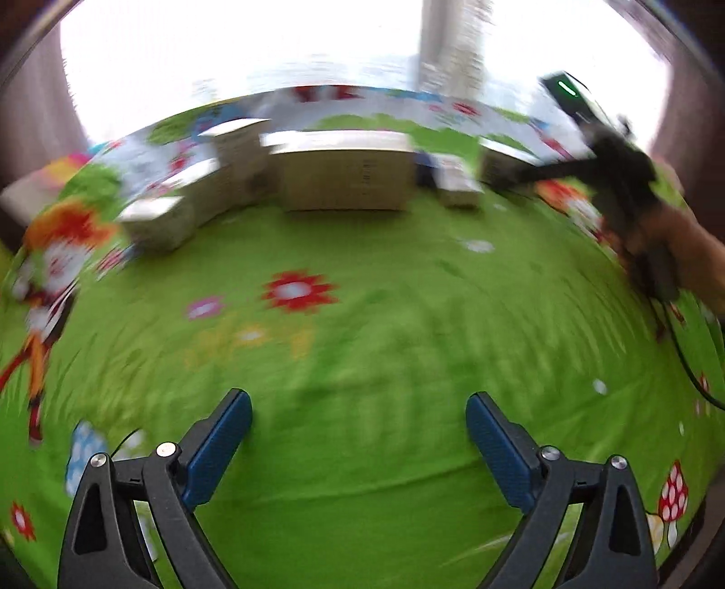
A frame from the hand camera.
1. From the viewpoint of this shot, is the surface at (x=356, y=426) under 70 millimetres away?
No.
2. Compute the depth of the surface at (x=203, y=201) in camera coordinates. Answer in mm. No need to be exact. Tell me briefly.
The surface at (x=203, y=201) sits about 179 millimetres away.
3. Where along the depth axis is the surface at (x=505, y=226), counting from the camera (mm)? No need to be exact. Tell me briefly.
Around 189 millimetres.
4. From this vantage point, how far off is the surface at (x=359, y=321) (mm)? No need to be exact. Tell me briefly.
It's roughly 137 millimetres from the lens.
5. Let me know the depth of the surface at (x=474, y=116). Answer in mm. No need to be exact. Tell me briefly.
It's roughly 335 millimetres from the lens.
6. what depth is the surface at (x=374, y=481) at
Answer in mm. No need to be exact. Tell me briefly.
Looks like 93 millimetres.
